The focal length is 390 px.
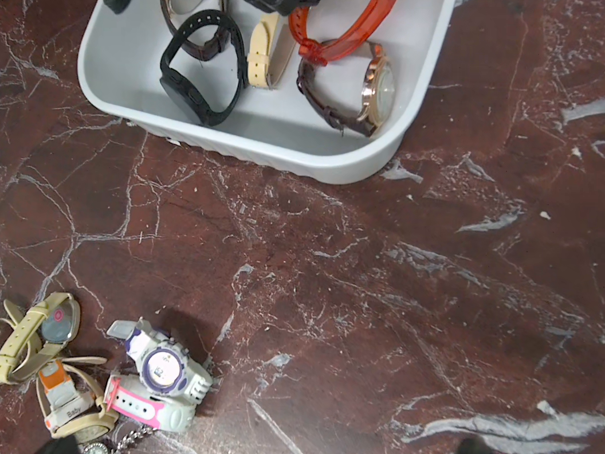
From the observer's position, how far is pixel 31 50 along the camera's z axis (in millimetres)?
382

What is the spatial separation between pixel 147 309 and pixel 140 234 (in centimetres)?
5.7

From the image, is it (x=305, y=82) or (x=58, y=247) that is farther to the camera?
(x=58, y=247)

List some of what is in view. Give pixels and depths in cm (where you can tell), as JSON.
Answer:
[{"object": "translucent orange watch", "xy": [363, 6]}, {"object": "storage box", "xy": [272, 150], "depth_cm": 21.9}, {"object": "black band", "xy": [203, 69]}]

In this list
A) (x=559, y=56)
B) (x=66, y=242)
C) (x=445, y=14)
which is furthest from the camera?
(x=66, y=242)

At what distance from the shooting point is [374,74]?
0.245 m

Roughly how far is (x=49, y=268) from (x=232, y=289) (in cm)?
17.6

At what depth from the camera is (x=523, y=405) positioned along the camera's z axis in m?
0.227

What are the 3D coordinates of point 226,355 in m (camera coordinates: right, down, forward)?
(-0.055, 0.085, 0.266)

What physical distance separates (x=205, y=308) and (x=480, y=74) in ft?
0.787

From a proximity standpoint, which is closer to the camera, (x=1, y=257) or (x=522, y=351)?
(x=522, y=351)

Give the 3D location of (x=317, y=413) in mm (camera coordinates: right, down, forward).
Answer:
(8, 110, 246)

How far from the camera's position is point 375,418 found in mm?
239

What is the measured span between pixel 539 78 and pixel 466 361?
171 millimetres

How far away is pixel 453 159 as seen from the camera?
0.266 meters

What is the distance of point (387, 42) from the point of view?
0.290 m

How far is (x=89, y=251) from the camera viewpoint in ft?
1.019

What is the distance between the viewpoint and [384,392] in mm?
241
